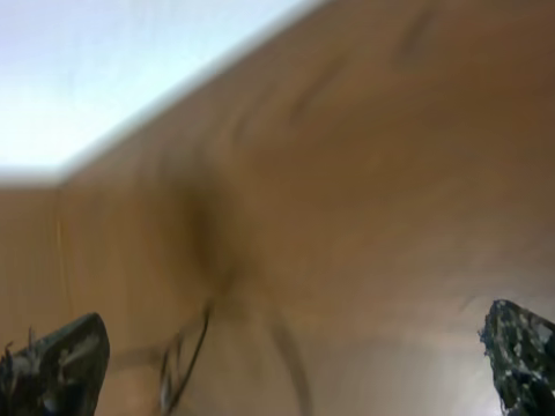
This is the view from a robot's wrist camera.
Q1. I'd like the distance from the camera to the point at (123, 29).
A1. 395mm

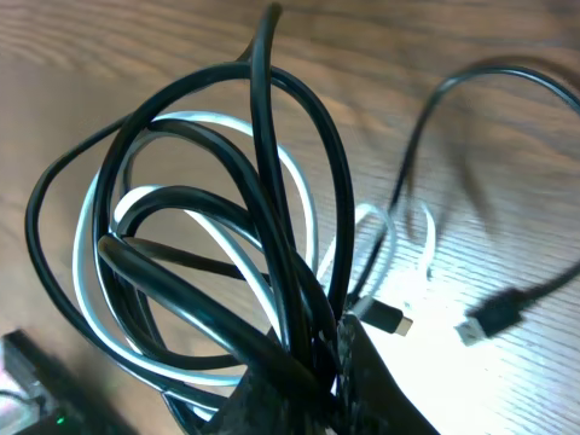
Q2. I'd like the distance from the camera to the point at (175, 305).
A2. 75mm

